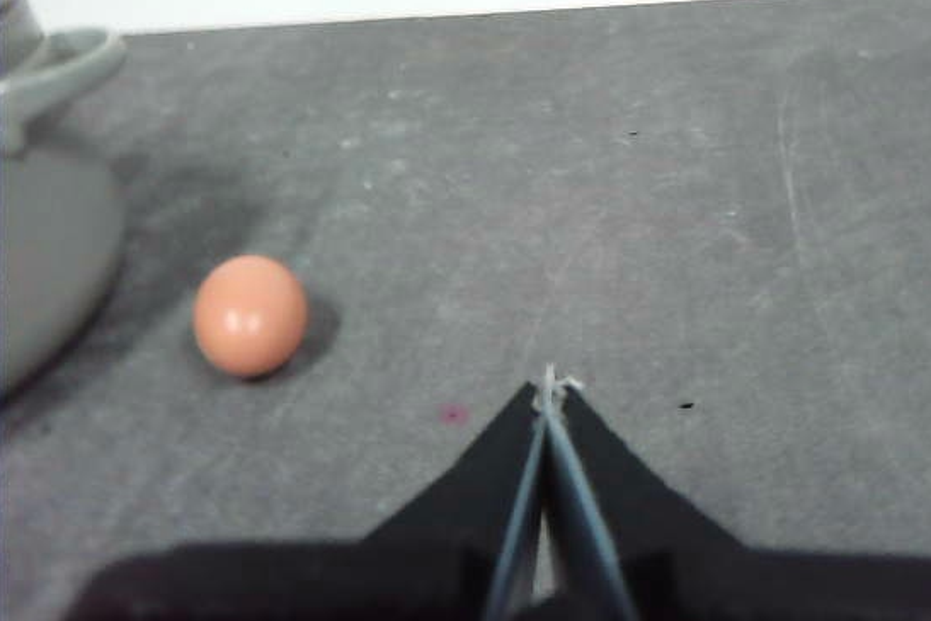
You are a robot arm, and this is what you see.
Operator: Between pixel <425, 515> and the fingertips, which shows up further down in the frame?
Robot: Pixel <425, 515> is further down in the frame.
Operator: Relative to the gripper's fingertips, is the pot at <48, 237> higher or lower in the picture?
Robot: The pot at <48, 237> is higher in the picture.
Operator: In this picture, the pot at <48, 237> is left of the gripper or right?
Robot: The answer is left.
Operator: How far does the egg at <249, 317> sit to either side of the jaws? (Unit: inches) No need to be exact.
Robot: Around 5 in to the left.
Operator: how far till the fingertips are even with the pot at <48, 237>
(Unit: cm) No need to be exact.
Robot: That'd be 17 cm.
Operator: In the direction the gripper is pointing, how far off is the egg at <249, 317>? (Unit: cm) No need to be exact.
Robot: Around 15 cm to go.
